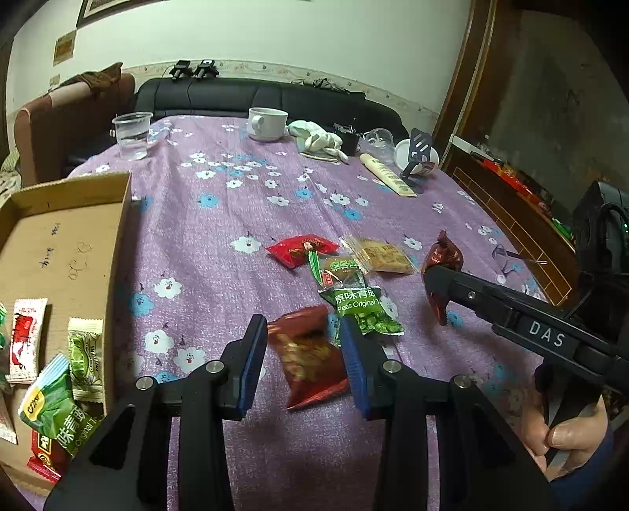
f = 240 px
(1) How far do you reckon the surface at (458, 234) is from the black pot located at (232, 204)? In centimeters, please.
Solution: not in the image
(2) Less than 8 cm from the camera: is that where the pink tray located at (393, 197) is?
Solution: can't see any pink tray
(3) Measure the straight-line distance from the surface at (418, 289) to the red packet located at (300, 248). In centimeters, please.
Solution: 13.2
(4) Is there a green pea packet in view?
Solution: yes
(5) Estimate how far from the lens the surface at (435, 100) is. In centimeters, please.
Solution: 142.0
